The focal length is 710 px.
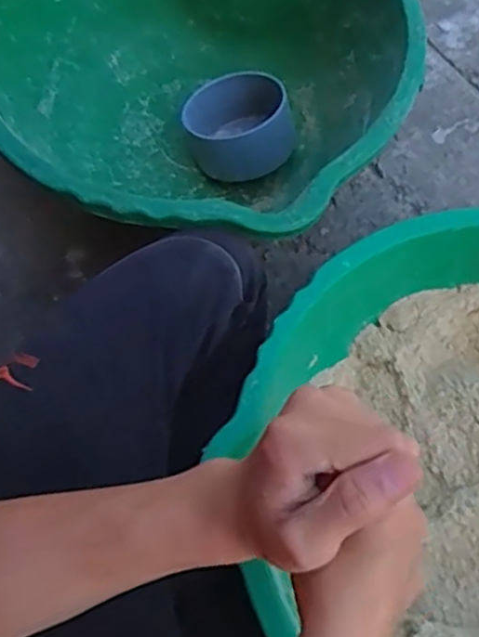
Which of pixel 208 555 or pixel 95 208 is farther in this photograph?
pixel 95 208

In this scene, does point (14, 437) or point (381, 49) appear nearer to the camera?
point (14, 437)

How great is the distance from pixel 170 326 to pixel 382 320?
0.24 meters

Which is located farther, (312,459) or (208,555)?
(208,555)

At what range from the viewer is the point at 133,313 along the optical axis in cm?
54.1

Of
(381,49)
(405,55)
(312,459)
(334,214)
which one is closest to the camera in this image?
(312,459)

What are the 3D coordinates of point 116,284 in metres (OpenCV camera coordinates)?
(-0.097, -0.027, 0.556)

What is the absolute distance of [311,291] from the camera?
582 mm

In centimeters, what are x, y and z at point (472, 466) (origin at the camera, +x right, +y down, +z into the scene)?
(20.7, 13.1, 63.8)

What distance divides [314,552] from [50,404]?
0.942ft

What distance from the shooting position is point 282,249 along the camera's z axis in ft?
2.65

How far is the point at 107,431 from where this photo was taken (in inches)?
21.65

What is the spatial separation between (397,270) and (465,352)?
0.13m

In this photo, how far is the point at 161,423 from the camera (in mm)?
556

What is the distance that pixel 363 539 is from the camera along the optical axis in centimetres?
38.4

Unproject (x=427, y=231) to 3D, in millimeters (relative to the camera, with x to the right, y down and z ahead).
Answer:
(161, -75, 598)

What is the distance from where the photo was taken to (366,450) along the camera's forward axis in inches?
12.08

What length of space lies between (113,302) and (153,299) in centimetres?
3.3

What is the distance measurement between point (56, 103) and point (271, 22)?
0.932 ft

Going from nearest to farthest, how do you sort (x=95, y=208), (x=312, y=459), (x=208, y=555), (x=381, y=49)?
1. (x=312, y=459)
2. (x=208, y=555)
3. (x=95, y=208)
4. (x=381, y=49)

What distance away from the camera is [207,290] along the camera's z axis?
0.55 m

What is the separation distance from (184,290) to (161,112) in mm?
416

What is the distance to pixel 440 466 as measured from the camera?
2.125 feet
